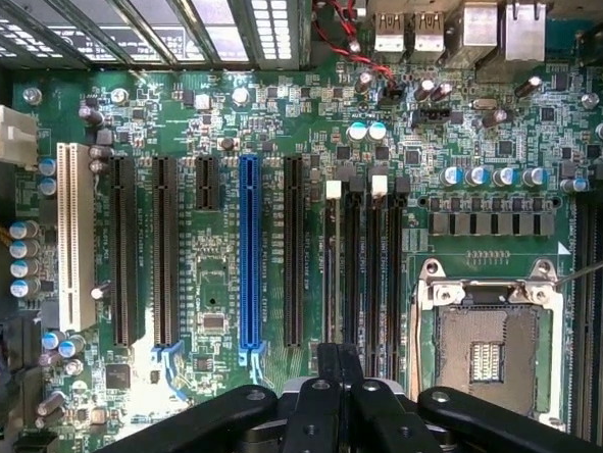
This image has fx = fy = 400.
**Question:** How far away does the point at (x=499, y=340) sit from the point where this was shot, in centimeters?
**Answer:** 19.4

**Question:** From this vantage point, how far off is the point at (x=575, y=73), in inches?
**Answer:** 7.6

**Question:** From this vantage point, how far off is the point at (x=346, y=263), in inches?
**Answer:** 7.6

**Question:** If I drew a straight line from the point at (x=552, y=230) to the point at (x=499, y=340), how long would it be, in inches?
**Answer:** 2.3

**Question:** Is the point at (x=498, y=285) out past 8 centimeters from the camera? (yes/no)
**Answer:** Yes

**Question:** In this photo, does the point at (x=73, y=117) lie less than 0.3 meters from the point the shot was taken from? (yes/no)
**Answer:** Yes

